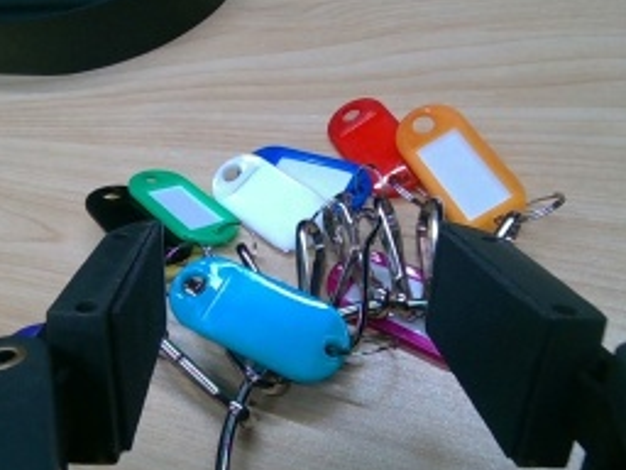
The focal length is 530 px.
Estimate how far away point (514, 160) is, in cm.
17.0
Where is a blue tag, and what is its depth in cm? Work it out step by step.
Location: (262, 317)
Edges: (177, 277), (343, 360)
Size in pixels = sqrt((343 - 177)^2 + (360 - 277)^2) = 186 px
Real size ≈ 4.8 cm
Depth = focal length * real size / size in pixels = 530 * 4.8 / 186 = 13.7 cm
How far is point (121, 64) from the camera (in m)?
0.260
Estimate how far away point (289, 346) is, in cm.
12.9
